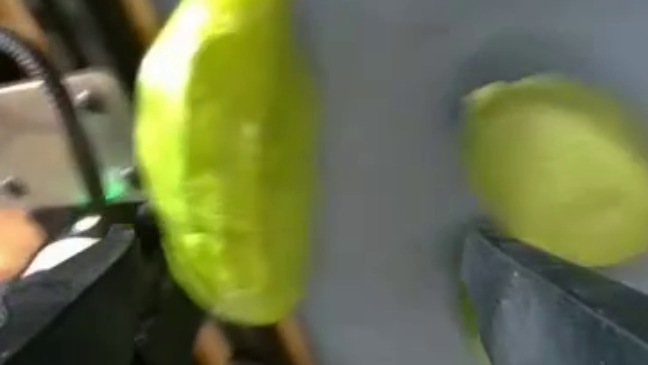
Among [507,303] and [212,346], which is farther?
[212,346]

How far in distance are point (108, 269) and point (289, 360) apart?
0.221 m

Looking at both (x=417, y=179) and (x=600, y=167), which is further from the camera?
(x=417, y=179)

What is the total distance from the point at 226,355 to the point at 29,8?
0.597 feet

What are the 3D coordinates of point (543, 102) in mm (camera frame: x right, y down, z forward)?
(57, -21, 159)

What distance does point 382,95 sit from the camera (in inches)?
7.05

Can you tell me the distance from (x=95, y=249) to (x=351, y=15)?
0.101 meters

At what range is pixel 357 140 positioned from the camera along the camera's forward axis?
0.192m

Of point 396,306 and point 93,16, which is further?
point 396,306

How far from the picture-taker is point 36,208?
0.215 meters

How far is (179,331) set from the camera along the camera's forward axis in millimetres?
182

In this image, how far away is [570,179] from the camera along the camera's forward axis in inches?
6.31

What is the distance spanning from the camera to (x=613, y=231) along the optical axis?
169 mm

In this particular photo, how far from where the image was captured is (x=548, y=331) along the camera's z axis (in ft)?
0.278

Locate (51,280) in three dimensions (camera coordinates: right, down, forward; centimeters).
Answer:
(-3.9, 1.4, 7.8)

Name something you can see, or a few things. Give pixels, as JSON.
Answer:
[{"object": "cucumber", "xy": [222, 127]}]

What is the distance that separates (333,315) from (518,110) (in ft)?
0.456

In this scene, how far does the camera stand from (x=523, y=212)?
0.168 metres
